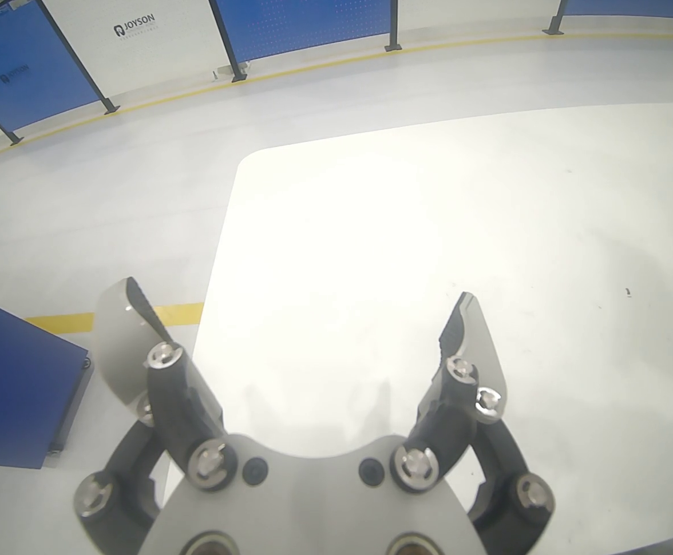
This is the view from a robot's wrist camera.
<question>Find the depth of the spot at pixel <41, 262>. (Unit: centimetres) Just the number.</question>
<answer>144.1</answer>
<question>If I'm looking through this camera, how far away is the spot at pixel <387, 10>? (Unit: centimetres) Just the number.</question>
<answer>233.8</answer>
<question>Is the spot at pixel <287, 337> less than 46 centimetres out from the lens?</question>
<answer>yep</answer>
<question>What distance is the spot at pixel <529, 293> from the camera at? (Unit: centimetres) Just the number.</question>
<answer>30.2</answer>
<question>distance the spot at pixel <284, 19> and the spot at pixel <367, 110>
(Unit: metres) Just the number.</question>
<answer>1.320</answer>
